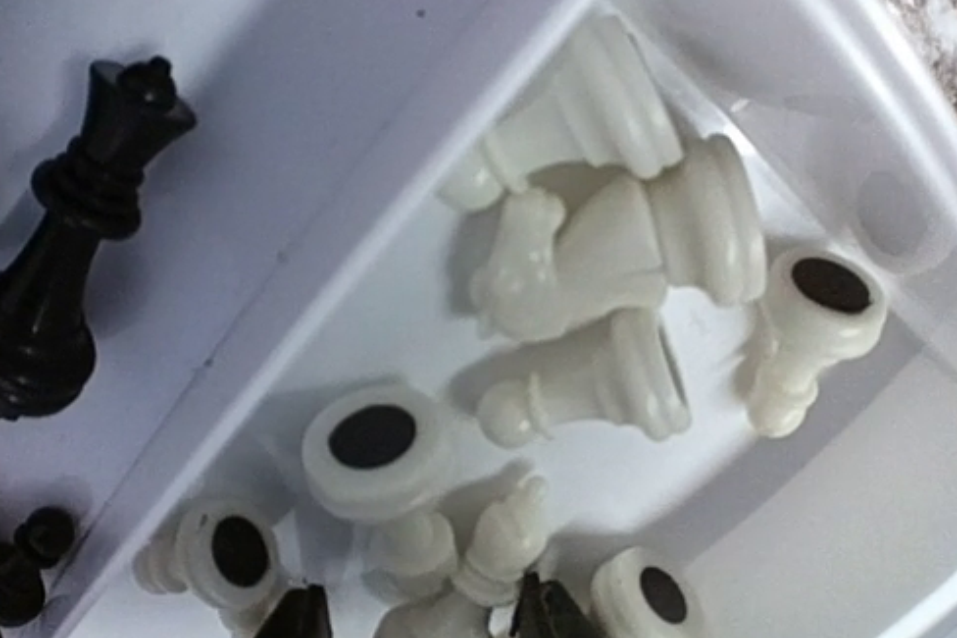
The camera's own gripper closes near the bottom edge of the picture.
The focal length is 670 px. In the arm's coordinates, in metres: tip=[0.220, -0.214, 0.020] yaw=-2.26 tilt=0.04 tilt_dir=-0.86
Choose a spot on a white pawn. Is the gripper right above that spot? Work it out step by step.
White pawn: at (824, 309)
Going straight down, the gripper lands at: (425, 614)
Gap right in the image ≈ 0.045 m
Gap up in the image ≈ 0.054 m
Image right, in the arm's axes = (cos(yaw), sin(yaw)) = (cos(-2.26), sin(-2.26)) = (-0.636, -0.772)
Image up, in the arm's axes = (-sin(yaw), cos(yaw)) = (0.772, -0.636)
Move = gap right × image right + gap up × image up = 0.045 × (-0.636, -0.772) + 0.054 × (0.772, -0.636) = (0.013, -0.069) m
New position = tip + move = (0.220, -0.214) + (0.013, -0.069) = (0.233, -0.283) m
Distance to move = √(0.013² + (-0.069)²) = 0.070 m
Lined up (within 0.02 m)? 0.070 ≥ 0.02, so no
